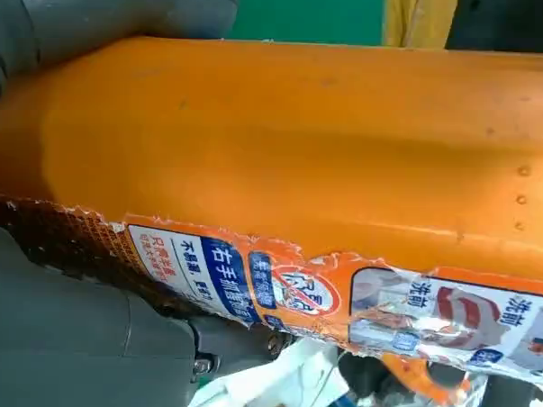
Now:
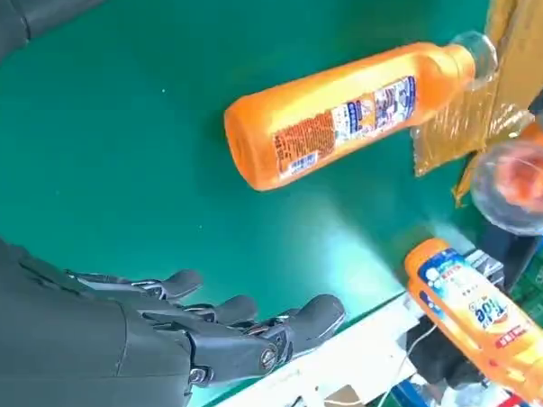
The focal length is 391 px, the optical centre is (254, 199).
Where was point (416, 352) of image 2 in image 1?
[343, 362]
